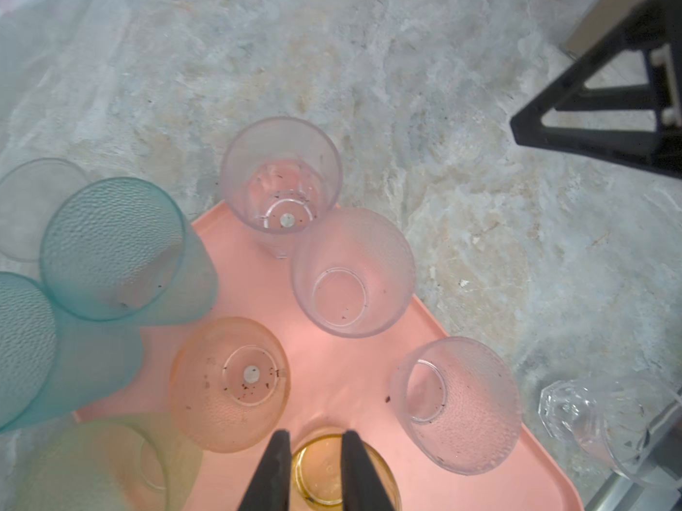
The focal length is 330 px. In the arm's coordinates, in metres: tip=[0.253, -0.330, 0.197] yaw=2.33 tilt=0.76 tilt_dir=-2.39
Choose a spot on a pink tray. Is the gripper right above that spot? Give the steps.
Pink tray: at (514, 504)
Going straight down, the gripper lands at: (313, 394)
Offset right in the image ~ 0.159 m
Offset up in the image ~ -0.078 m
Image right, in the arm's axes = (cos(yaw), sin(yaw)) = (cos(2.33), sin(2.33)) = (-0.688, 0.725)
Image up, in the arm's axes = (-sin(yaw), cos(yaw)) = (-0.725, -0.688)
Move = offset right * image right + offset up * image up = 0.159 * (-0.688, 0.725) + (-0.078) * (-0.725, -0.688) = (-0.053, 0.169) m
Target = tip + move = (0.253, -0.330) + (-0.053, 0.169) = (0.200, -0.161) m
Length of the move = sqrt((-0.053)**2 + 0.169**2) = 0.177 m
Lined up (within 0.02 m)? 0.177 >= 0.02, so no
